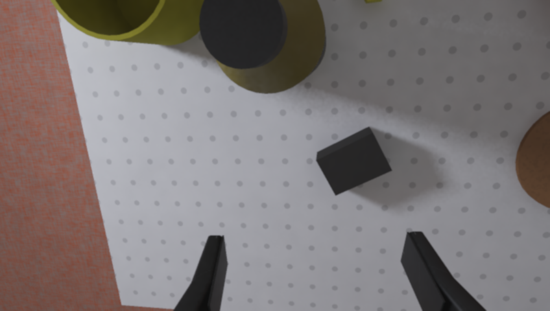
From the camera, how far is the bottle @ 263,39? about 112 mm
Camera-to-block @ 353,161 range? about 254 mm
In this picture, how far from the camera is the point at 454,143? about 262 mm
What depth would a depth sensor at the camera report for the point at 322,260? about 311 mm
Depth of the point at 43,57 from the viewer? about 1067 mm
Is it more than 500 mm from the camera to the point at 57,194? yes
